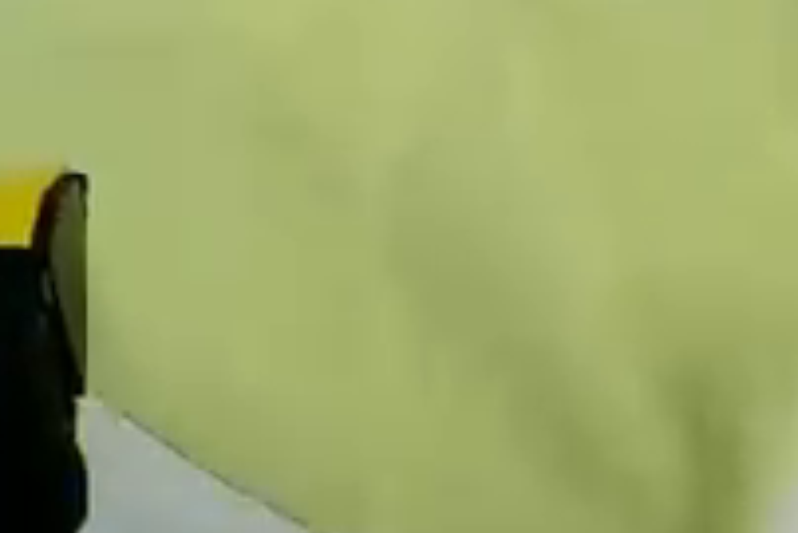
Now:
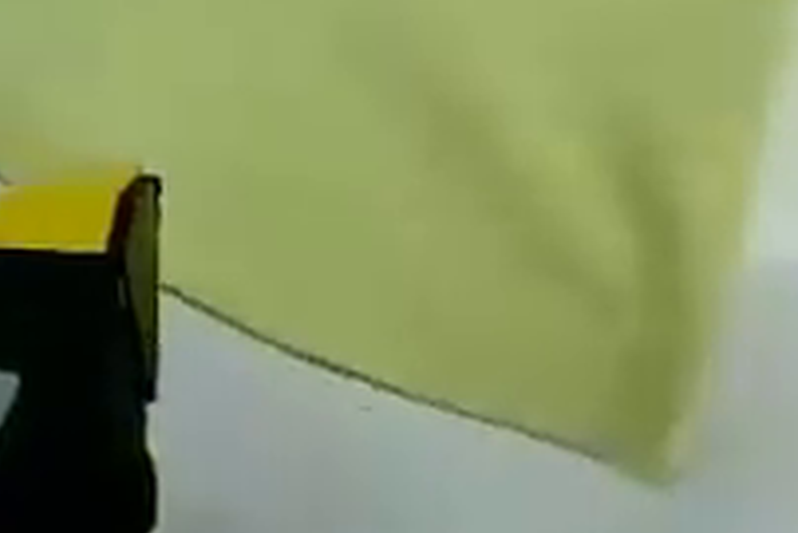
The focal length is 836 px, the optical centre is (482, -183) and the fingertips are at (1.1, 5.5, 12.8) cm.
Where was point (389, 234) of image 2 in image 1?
[416, 434]
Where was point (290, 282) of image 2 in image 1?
[308, 457]
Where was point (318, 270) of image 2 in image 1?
[337, 457]
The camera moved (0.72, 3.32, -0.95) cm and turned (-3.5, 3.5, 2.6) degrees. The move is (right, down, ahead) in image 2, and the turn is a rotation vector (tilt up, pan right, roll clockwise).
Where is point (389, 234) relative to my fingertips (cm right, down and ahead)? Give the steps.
In image 1: (416, 434)
Lens distortion: too large to triangulate
Estimated depth: about 14.0 cm
Right of the camera: about -1.7 cm
Down from the camera: about 7.7 cm
From the fingertips = (right, down, depth) - fingertips = (-1.7, 7.7, 14.0) - (1.1, 5.5, 12.8) = (-2.8, 2.2, 1.2) cm
Would closing now pinch that exact spot? no
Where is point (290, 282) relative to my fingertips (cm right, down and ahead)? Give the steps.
In image 1: (308, 457)
Lens distortion: too large to triangulate
Estimated depth: about 13.5 cm
Right of the camera: about -3.6 cm
Down from the camera: about 8.6 cm
From the fingertips = (right, down, depth) - fingertips = (-3.6, 8.6, 13.5) - (1.1, 5.5, 12.8) = (-4.7, 3.1, 0.7) cm
Would closing now pinch that exact spot? no
